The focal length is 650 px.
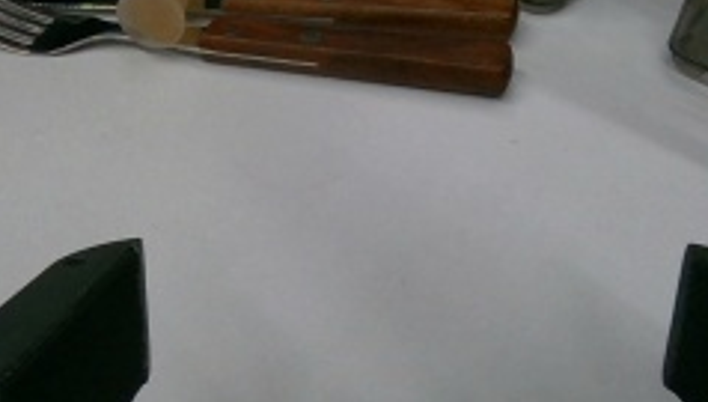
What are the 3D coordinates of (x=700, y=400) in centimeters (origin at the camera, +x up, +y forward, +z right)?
(-2.8, 9.0, 4.8)

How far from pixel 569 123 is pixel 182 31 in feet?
0.41

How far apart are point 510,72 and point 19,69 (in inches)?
6.43

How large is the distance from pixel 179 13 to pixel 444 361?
141 mm

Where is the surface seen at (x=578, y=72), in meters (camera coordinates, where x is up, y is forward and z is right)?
(0.039, 0.199, 0.068)

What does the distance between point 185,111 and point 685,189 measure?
0.467 ft

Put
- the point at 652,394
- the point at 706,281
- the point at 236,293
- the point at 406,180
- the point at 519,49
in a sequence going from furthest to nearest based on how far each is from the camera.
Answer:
the point at 519,49
the point at 406,180
the point at 236,293
the point at 652,394
the point at 706,281

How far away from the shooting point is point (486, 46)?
19.5 centimetres

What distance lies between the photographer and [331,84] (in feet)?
0.67

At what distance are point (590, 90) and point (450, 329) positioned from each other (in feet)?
0.30

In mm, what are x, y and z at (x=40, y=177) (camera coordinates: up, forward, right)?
(7, 186, -91)

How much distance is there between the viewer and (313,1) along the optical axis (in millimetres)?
215

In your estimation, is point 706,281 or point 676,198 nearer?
point 706,281

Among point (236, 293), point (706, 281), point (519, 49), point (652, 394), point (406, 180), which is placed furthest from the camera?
point (519, 49)

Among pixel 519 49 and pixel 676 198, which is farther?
pixel 519 49

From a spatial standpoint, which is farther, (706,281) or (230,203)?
(230,203)

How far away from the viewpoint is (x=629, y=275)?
15.0cm

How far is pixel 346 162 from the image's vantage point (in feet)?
0.59

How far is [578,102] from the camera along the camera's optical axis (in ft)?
0.62

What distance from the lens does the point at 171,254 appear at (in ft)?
0.54

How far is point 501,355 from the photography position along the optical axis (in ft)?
0.46

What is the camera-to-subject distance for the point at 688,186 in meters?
0.17

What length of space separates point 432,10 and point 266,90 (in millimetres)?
58
